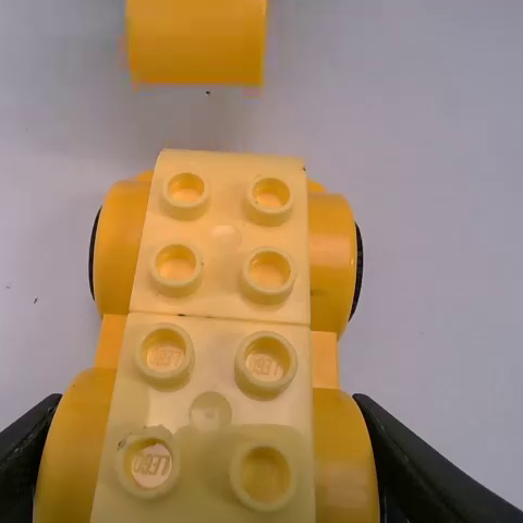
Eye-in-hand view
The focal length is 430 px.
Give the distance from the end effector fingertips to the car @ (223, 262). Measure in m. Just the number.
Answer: 0.039
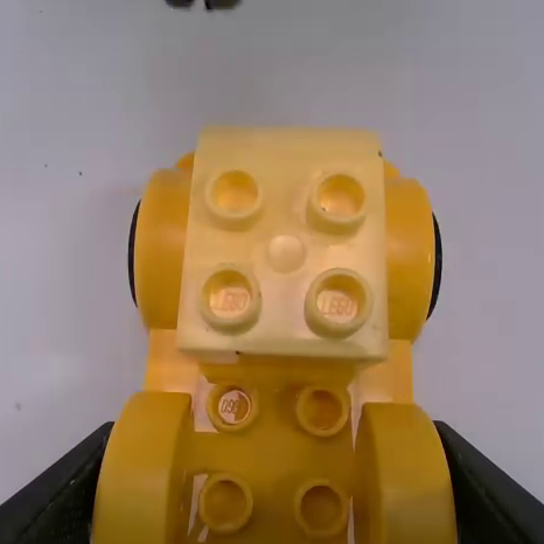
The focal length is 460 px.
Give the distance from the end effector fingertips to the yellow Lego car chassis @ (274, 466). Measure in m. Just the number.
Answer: 0.016
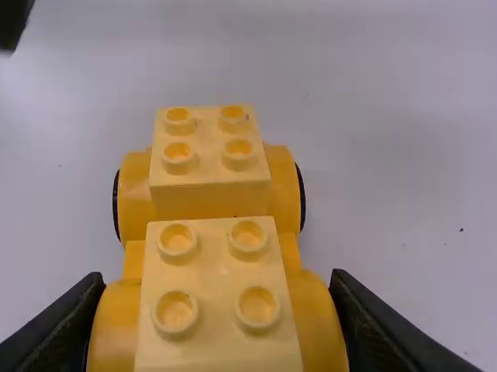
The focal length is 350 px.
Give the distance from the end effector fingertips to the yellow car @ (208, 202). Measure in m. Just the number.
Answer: 0.025
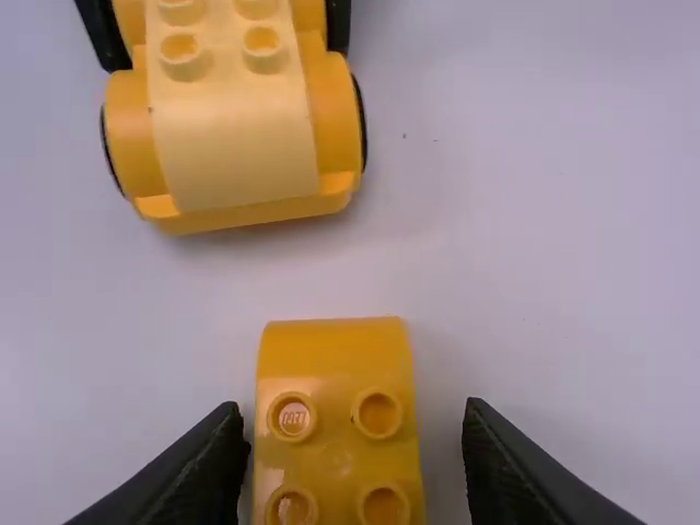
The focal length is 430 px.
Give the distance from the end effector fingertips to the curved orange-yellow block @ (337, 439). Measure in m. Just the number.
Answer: 0.017
